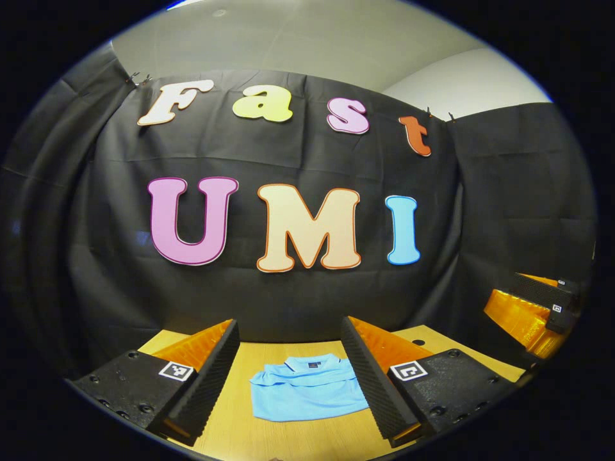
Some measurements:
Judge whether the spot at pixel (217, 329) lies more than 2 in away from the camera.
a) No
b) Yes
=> b)
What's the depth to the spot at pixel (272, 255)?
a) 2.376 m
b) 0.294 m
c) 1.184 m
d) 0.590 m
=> d)
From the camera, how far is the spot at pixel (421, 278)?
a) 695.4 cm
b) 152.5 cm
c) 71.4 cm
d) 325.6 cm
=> c)
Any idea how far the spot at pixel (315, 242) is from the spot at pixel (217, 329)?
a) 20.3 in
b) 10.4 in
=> a)
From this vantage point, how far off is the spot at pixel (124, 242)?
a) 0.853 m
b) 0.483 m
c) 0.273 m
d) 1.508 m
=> b)
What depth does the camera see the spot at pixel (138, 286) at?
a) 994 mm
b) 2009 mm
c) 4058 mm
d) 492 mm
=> d)
